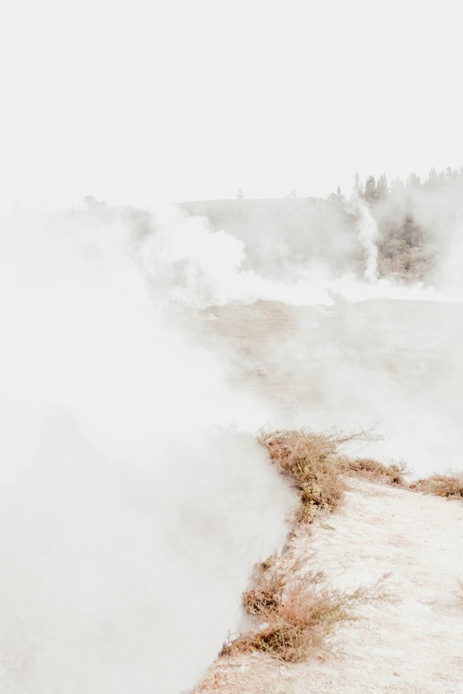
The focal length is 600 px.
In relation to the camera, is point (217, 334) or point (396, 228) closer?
point (217, 334)

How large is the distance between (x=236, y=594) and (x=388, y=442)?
21.8ft

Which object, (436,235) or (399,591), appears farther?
(436,235)

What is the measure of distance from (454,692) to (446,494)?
5286 mm

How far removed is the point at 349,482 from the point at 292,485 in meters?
1.10

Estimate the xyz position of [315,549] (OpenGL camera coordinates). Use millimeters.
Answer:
(924, -2167, -6612)

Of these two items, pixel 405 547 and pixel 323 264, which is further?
pixel 323 264

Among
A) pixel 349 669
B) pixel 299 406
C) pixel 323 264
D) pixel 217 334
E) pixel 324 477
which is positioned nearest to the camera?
pixel 349 669

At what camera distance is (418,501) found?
882cm

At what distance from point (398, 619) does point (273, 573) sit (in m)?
1.38

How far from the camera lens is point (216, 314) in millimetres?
18871

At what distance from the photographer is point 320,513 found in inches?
302

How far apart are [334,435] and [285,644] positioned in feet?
19.6

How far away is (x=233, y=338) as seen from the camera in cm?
1661

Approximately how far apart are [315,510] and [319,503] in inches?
11.6

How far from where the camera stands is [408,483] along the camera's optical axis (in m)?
9.77

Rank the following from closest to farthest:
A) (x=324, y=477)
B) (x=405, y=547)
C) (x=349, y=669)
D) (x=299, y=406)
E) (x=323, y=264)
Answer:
(x=349, y=669) < (x=405, y=547) < (x=324, y=477) < (x=299, y=406) < (x=323, y=264)

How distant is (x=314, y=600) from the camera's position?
204 inches

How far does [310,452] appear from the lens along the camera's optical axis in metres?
8.99

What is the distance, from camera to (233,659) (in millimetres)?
4705

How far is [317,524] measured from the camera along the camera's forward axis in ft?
24.0

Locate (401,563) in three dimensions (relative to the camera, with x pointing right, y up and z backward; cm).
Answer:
(183, -230, -650)

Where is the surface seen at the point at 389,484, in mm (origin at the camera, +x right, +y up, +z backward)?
(2530, -2176, -9593)
